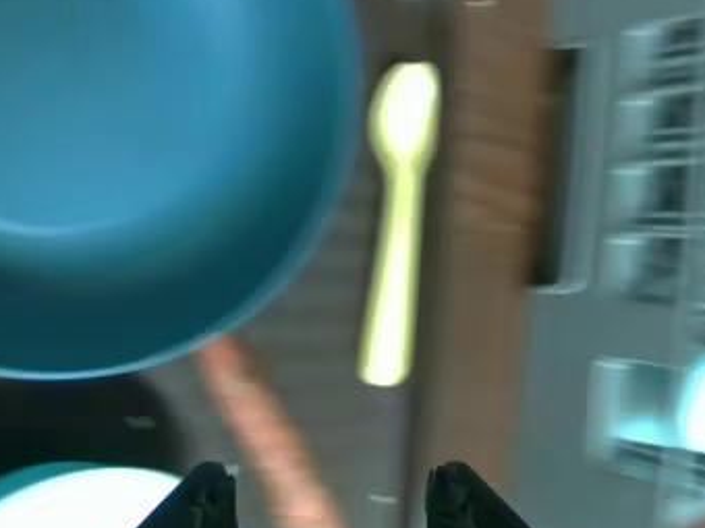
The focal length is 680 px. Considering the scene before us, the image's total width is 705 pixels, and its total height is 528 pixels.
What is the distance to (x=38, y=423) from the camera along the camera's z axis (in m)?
0.239

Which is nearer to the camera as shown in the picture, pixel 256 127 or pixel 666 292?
pixel 256 127

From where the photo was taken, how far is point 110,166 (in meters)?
0.251

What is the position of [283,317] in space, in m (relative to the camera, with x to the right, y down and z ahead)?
(-0.032, 0.024, 0.306)

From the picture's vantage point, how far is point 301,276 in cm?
31.2

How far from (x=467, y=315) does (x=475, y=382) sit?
41 mm

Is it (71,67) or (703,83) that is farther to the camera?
(703,83)

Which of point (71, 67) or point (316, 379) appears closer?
point (71, 67)

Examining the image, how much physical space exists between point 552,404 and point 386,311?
0.441 feet

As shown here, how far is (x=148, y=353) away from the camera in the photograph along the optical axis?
0.702 feet

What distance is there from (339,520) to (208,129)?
20.1cm

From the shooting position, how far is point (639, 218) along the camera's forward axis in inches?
15.03

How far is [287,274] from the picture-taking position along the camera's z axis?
0.796 ft

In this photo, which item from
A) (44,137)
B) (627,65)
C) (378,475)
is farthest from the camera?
(627,65)

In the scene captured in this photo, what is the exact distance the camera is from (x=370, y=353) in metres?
0.337

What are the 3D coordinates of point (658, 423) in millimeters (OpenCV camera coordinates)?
(163, 85, 366)

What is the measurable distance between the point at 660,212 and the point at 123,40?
288 mm

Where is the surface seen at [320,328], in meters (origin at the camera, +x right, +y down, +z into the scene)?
(-0.016, 0.030, 0.321)

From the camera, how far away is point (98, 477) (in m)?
0.236

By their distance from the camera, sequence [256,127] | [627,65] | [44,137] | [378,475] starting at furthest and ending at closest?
[627,65] → [378,475] → [256,127] → [44,137]

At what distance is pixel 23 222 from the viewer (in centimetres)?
23.1

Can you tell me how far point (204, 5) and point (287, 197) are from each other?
3.31 inches

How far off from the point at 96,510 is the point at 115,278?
85mm
